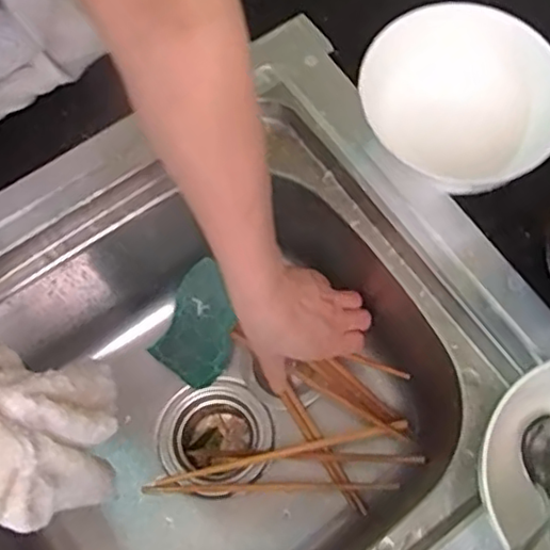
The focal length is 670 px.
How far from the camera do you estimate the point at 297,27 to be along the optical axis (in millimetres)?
576

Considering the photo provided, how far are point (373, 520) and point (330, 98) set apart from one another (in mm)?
376

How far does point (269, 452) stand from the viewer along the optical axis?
2.082 ft

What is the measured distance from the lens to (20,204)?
53.6 cm

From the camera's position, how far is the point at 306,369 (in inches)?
25.28

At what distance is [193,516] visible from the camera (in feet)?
2.045

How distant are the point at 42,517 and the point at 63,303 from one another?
8.41 inches

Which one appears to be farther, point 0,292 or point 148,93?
point 0,292

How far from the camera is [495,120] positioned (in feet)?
1.674

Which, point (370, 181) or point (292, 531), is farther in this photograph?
point (292, 531)

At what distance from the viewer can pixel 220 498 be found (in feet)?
2.059

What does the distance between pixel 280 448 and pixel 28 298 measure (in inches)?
10.24

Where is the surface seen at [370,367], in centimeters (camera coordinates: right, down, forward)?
(8.9, 8.6, 62.2)

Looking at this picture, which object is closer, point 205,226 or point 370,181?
point 205,226

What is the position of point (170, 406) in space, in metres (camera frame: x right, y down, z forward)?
(-0.100, 0.127, 0.653)

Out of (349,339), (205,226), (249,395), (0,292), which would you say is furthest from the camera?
(249,395)

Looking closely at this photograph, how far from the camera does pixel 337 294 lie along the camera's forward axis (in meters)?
0.589

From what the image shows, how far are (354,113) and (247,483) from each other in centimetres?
34.0

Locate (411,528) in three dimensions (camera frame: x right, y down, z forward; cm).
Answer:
(9.5, 17.6, 45.7)

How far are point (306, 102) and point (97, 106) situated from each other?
0.175 m

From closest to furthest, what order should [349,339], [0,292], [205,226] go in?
[205,226] → [0,292] → [349,339]

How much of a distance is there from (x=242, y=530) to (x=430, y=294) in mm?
285

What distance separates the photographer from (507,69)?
0.504 metres
